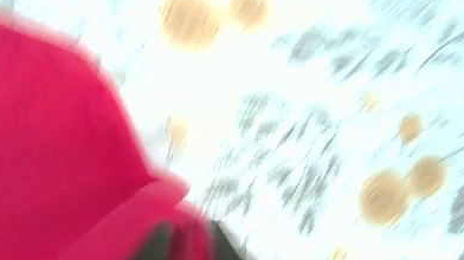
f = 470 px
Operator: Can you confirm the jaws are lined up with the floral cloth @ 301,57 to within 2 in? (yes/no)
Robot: No.
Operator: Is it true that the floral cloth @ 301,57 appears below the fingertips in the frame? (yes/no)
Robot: No.
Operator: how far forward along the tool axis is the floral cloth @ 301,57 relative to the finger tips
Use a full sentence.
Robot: Depth-wise, along the approach, the floral cloth @ 301,57 lies in front of the fingers by 171 mm.
